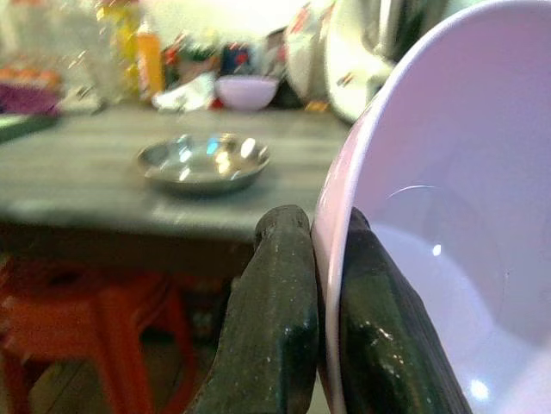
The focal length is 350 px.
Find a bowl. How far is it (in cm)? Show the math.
Position in the image: (247, 92)
Endpoints: (217, 93), (275, 93)
Apparent span = 275 - 217 = 58 px
Real span ≈ 13.3 cm
Distance from the camera = focal length · real span / apparent span = 350 · 13.3 / 58 = 80.3 cm
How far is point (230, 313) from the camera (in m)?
0.062
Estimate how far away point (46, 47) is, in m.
0.944
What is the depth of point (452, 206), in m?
0.140
